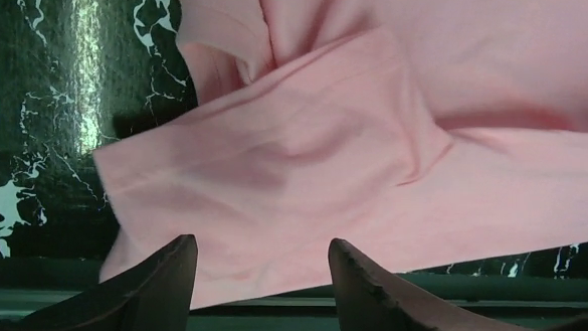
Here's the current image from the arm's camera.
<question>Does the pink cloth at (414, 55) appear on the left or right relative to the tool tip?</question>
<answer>Right!</answer>
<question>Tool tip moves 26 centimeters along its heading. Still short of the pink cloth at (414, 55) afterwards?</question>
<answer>no</answer>
